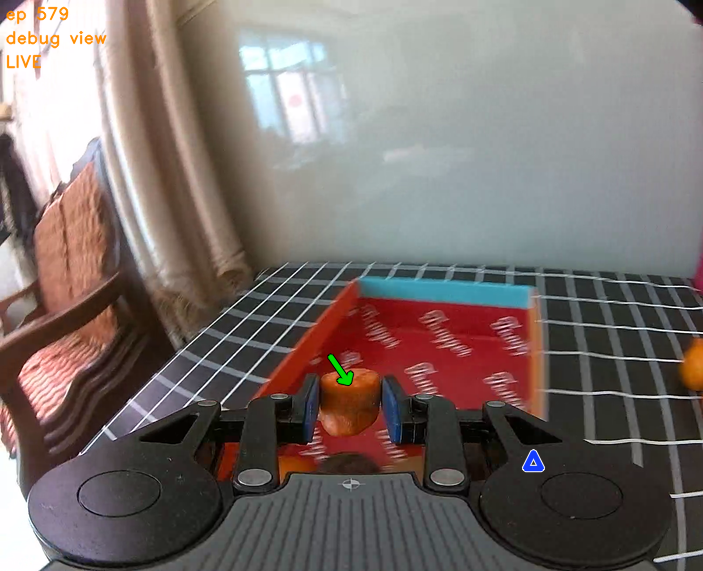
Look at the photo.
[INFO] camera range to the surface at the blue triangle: 6.1 centimetres
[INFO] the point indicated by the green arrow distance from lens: 13.2 centimetres
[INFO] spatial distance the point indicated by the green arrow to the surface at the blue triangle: 8.3 centimetres
